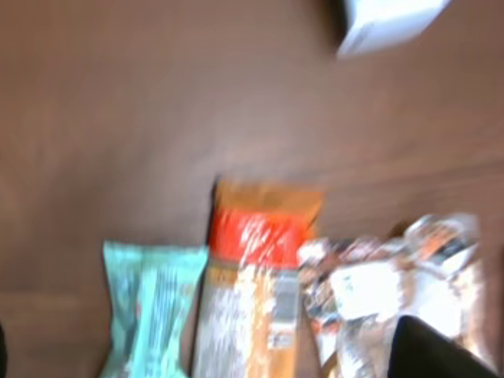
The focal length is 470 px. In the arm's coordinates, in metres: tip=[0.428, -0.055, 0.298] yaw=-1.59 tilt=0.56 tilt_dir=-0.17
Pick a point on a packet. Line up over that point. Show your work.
Packet: at (153, 273)
Spot straight below the gripper: (156, 252)
Gap right in the picture ≈ -0.003 m
Gap up in the picture ≈ -0.017 m
Picture right, in the arm's axes = (cos(yaw), sin(yaw)) = (cos(-1.59), sin(-1.59)) = (-0.019, -1.000)
Picture up, in the arm's axes = (-sin(yaw), cos(yaw)) = (1.000, -0.019)
Move = gap right · picture right + gap up · picture up = -0.003 · (-0.019, -1.000) + (-0.017) · (1.000, -0.019) = (-0.017, 0.003) m
New position = tip + move = (0.428, -0.055) + (-0.017, 0.003) = (0.411, -0.052) m
Distance to move = √((-0.017)² + 0.003²) = 0.017 m
Lined up before the move (within 0.02 m)? 0.017 < 0.02, so yes
